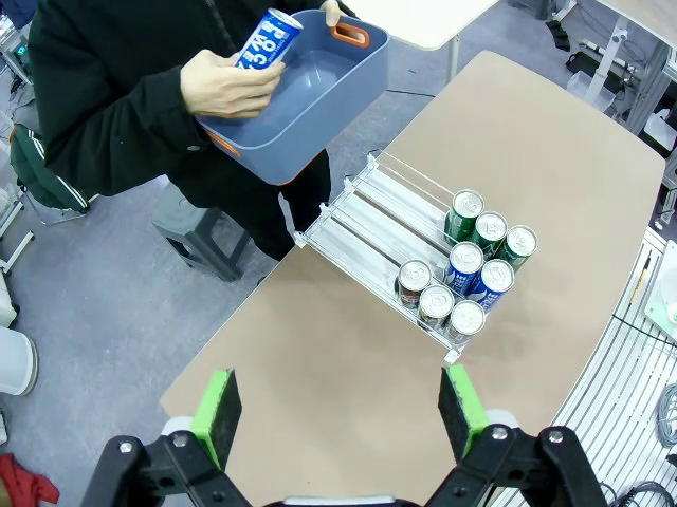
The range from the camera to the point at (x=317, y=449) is 60 cm.
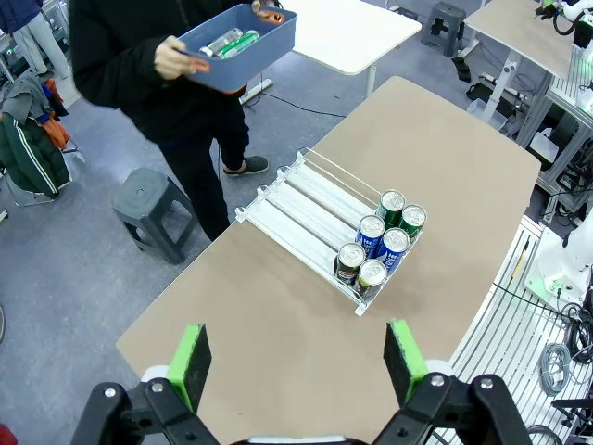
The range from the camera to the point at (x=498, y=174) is 85 cm.
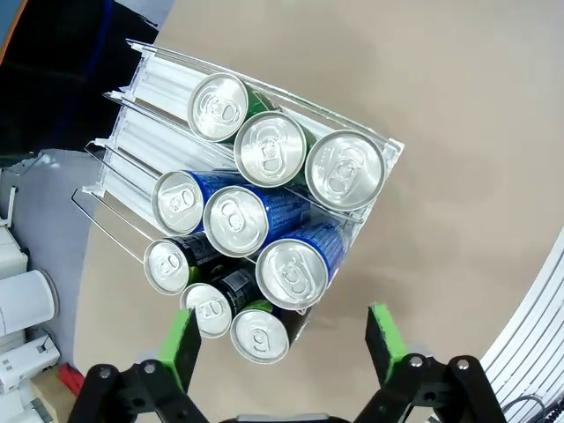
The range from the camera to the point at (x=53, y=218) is 178 cm.
